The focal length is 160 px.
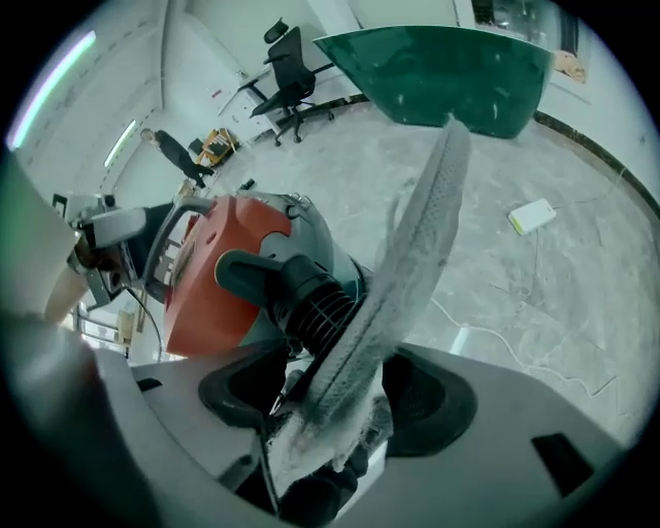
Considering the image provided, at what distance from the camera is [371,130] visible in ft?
2.676

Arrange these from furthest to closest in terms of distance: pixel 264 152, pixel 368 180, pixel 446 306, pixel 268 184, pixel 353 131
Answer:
pixel 264 152
pixel 268 184
pixel 353 131
pixel 368 180
pixel 446 306

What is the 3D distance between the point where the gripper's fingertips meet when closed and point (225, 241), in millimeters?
106

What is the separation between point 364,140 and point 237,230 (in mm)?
1042

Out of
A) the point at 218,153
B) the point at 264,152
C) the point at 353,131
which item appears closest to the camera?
the point at 353,131

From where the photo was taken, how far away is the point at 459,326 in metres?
0.334

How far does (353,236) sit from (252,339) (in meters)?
0.507

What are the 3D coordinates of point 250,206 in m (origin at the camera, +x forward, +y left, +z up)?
(0.143, 0.085, 0.061)

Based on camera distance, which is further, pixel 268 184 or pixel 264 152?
pixel 264 152

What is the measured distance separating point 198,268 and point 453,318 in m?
0.517

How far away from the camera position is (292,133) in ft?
4.606

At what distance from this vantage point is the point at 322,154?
923 millimetres

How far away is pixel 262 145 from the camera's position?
173.7cm

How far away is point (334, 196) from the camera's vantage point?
0.709 meters

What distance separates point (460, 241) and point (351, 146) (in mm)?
834

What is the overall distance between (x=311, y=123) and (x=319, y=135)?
0.487 metres

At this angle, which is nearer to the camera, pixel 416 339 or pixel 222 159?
pixel 416 339

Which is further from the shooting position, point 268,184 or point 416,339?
point 268,184

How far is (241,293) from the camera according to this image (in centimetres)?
10.1

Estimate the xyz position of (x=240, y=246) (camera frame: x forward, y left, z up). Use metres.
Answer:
(0.117, 0.076, 0.016)

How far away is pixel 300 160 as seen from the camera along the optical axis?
101.6cm

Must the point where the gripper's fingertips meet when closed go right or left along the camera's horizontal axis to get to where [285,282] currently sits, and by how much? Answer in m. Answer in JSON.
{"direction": "left", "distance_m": 0.029}

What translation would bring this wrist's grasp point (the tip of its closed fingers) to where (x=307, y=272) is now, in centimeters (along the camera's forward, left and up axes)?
(0.9, 1.2, 4.8)

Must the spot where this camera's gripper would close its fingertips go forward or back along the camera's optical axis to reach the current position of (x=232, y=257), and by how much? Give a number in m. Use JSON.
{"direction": "back", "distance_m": 0.019}

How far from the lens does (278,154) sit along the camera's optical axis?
127.7 centimetres

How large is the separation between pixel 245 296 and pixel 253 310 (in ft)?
0.090

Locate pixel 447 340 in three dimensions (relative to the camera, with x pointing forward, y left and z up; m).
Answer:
(0.336, -0.303, -0.199)
